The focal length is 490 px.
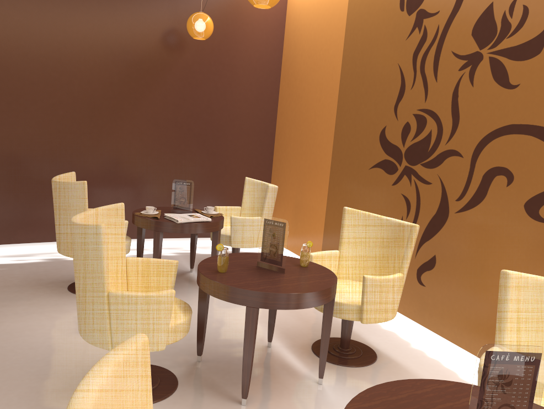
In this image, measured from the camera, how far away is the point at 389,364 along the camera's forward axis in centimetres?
345

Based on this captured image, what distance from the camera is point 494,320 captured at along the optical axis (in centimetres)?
334

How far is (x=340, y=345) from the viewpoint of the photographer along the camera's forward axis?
3.59m

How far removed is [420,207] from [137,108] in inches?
138

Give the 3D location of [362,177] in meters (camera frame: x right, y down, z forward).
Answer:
(0.89, -0.26, 4.78)

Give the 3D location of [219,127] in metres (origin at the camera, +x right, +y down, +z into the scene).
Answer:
(-0.68, -0.99, 6.30)

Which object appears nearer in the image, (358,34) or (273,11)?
(358,34)

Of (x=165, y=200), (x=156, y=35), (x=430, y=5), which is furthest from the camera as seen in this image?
(x=165, y=200)

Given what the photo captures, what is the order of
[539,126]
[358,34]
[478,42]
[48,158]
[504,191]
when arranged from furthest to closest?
[48,158] → [358,34] → [478,42] → [504,191] → [539,126]

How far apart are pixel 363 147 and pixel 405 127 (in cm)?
63

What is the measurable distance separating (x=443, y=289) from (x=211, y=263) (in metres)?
1.86

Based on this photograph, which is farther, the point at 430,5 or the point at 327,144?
the point at 327,144

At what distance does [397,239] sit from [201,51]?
3725 mm

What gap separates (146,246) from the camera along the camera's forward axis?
241 inches

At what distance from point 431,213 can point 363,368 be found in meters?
1.36

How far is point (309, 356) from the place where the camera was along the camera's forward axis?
3461 millimetres

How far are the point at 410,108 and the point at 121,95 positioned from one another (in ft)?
10.9

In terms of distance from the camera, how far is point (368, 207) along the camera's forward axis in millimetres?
4687

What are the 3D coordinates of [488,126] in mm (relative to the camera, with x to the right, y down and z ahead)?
(1514, -543, 3433)

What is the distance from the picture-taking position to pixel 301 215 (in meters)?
5.91

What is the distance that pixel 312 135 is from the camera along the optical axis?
5.72 m

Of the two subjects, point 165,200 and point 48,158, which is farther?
point 165,200

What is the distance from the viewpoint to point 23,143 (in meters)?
5.20
